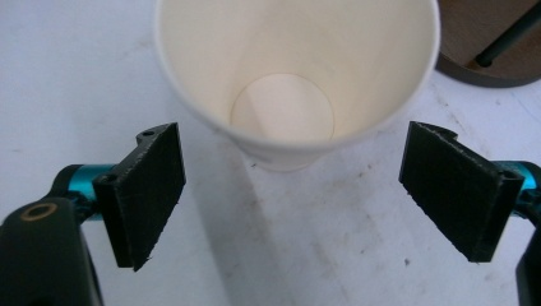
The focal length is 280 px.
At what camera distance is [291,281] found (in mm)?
128

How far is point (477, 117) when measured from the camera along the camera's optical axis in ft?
0.488

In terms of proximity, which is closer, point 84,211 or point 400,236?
point 84,211

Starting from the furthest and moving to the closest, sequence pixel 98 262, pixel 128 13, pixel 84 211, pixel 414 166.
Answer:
pixel 128 13 > pixel 98 262 > pixel 414 166 > pixel 84 211

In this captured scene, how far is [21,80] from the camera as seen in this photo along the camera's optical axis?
0.496 ft

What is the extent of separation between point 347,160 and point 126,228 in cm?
10.7

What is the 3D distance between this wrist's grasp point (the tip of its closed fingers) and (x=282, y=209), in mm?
32

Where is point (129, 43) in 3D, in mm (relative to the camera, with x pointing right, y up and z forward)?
(-80, 62, 158)

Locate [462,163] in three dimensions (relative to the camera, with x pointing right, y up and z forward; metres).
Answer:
(0.054, -0.003, 0.077)

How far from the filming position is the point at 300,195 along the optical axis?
0.451 feet

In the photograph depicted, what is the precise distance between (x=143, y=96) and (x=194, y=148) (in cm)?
4.2

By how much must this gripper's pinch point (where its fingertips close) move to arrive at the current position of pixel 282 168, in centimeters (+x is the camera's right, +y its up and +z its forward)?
(-0.3, -0.2, 2.7)

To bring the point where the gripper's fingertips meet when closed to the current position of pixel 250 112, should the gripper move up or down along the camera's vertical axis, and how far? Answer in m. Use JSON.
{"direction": "up", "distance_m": 0.028}

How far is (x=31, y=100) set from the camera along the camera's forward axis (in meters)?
0.148

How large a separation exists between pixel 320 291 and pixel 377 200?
5.1 centimetres

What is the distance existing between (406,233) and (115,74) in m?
0.174

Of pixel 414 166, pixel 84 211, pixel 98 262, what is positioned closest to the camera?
pixel 84 211

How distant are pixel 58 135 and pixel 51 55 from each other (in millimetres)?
49

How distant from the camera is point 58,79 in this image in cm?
15.2

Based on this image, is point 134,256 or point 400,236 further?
point 400,236

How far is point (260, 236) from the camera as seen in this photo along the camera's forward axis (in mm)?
132

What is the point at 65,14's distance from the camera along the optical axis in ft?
0.533

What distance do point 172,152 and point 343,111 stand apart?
85mm

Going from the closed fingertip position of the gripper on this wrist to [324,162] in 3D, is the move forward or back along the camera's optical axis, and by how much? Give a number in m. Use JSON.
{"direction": "forward", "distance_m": 0.029}

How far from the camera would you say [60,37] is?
6.24 inches

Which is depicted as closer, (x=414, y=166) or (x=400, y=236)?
(x=414, y=166)

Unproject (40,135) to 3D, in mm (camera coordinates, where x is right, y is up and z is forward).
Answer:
(-120, 9, 143)
